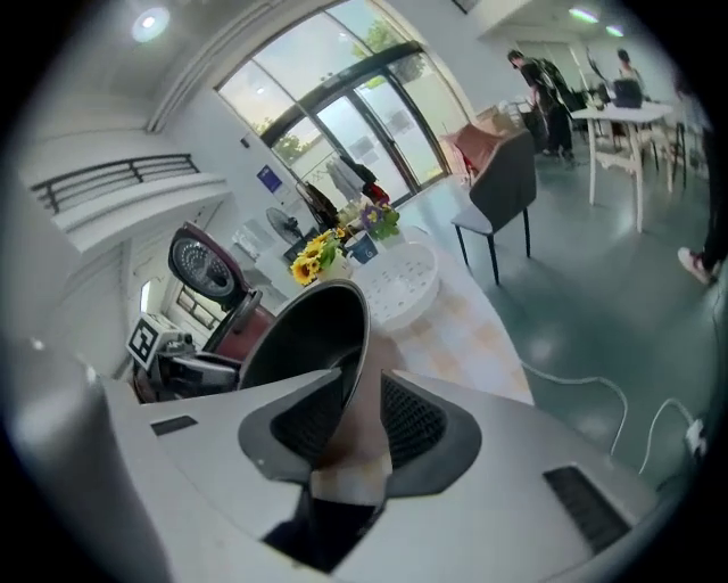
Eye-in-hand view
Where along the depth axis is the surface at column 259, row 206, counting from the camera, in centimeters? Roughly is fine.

About 277 centimeters

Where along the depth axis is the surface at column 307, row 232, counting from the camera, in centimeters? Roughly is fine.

About 310 centimeters

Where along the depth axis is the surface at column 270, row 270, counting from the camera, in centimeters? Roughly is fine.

About 299 centimeters

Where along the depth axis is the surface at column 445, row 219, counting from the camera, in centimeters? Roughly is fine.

About 187 centimeters

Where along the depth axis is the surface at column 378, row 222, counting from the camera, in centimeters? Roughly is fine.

About 40 centimeters

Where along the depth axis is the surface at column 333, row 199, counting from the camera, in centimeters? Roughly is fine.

About 297 centimeters

